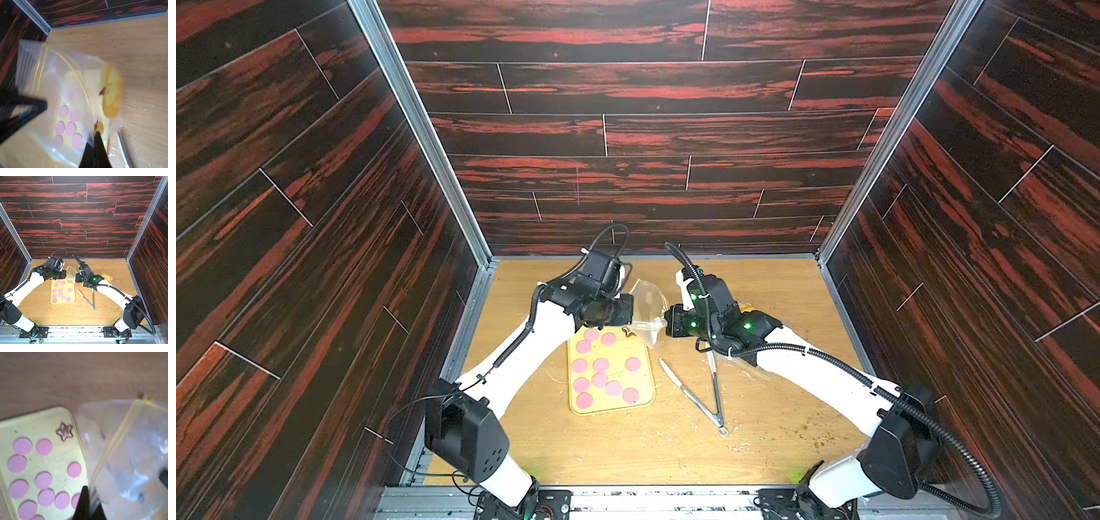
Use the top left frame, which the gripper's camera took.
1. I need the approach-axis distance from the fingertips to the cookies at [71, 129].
16.6 cm
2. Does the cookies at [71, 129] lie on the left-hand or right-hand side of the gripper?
Left
